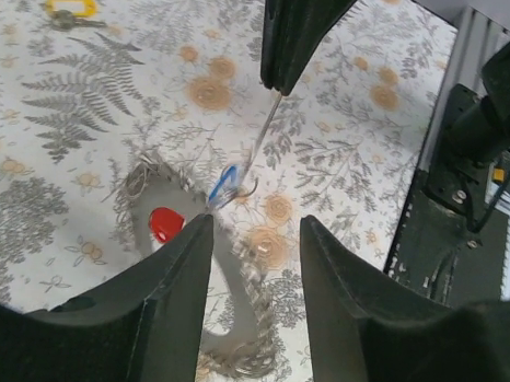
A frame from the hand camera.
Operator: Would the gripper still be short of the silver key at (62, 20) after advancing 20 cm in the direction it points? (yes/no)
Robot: yes
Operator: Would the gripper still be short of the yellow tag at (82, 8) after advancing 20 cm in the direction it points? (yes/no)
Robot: yes
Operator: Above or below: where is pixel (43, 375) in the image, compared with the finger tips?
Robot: below
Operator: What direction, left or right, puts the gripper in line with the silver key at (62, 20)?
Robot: left
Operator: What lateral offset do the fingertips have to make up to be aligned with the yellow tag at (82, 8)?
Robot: 18.7 cm to the left
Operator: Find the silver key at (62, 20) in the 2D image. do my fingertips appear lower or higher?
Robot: lower
